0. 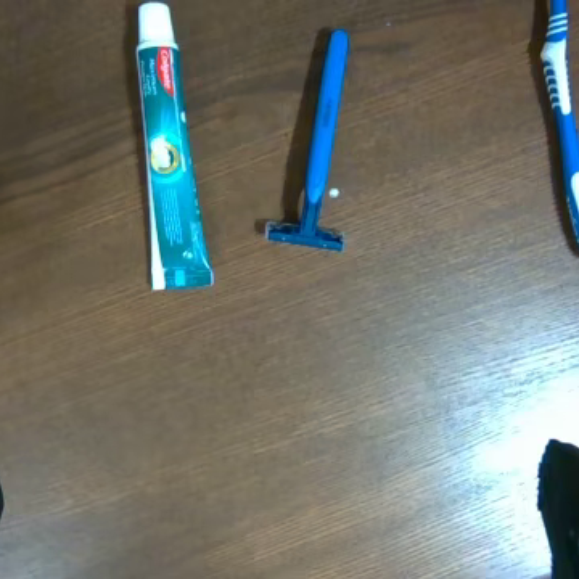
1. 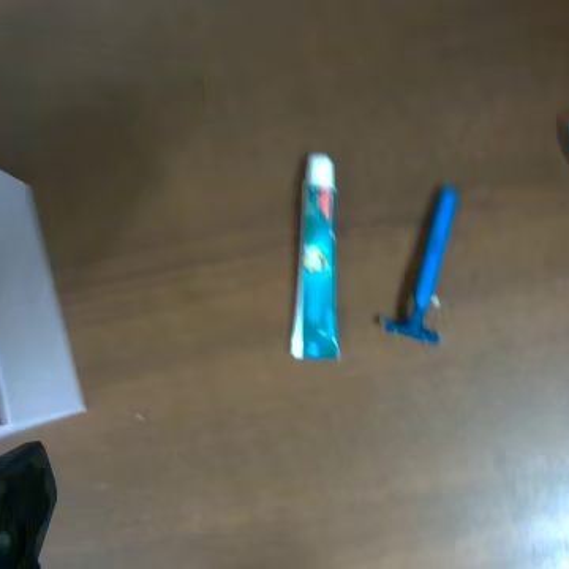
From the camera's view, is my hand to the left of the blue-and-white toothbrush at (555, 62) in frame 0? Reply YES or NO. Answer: YES
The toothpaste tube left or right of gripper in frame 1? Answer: right
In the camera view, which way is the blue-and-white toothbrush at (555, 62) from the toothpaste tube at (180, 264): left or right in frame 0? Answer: right
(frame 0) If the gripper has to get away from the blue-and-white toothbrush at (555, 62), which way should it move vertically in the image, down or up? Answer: down
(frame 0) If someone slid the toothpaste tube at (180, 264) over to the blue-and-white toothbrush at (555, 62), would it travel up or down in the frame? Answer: up
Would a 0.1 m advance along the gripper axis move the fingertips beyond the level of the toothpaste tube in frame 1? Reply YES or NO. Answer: NO
